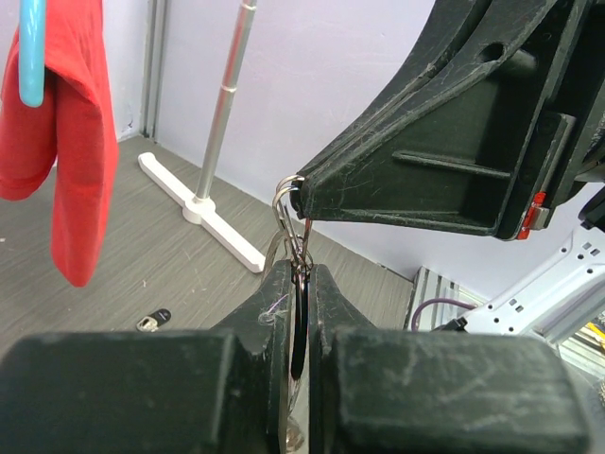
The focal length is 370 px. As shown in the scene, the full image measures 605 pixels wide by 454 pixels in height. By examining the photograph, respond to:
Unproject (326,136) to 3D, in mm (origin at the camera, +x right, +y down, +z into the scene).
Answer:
(48, -187, 755)

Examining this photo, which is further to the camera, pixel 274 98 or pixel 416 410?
pixel 274 98

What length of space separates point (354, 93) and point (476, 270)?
440 mm

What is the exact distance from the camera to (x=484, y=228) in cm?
14.1

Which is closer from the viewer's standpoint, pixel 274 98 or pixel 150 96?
pixel 274 98

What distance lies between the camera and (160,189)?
73.2 centimetres

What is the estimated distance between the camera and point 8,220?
561 millimetres

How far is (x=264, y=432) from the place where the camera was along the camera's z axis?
0.062 m

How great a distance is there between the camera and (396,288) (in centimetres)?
73.6

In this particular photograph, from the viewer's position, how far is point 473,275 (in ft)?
2.564

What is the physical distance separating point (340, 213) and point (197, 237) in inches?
22.80

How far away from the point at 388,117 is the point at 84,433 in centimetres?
11.8

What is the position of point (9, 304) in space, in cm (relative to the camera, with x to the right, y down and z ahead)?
(-37.3, 9.6, 46.6)

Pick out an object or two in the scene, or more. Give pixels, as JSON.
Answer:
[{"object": "keyring", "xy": [289, 213]}, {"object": "black key tag", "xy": [301, 312]}]

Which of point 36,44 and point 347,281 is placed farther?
point 347,281

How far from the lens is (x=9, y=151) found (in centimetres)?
27.0

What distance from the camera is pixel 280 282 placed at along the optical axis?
4.59 inches

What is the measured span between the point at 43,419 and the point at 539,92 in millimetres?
155
